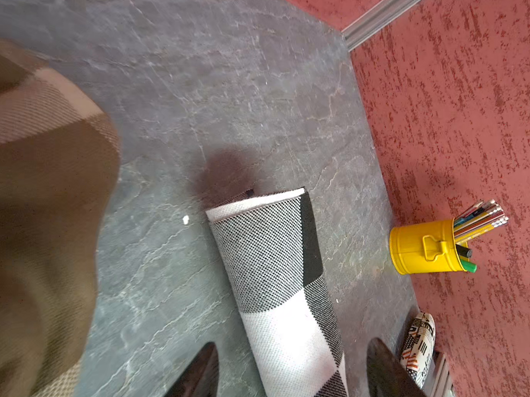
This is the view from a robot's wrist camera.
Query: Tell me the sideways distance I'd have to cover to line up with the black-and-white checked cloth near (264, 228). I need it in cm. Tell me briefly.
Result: About 2.2 cm to the left.
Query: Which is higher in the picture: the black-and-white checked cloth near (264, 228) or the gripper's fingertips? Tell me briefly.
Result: The black-and-white checked cloth near (264, 228) is higher in the picture.
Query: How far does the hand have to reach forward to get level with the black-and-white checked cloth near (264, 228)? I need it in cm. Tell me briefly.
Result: Something like 10.3 cm.
